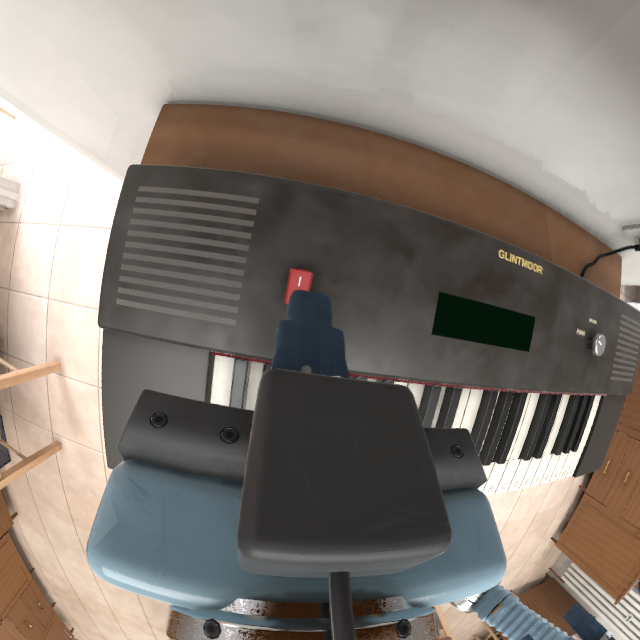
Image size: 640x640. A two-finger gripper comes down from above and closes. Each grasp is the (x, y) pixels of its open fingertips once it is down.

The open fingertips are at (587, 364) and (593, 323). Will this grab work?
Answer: Yes

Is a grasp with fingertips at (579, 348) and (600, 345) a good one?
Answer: Yes

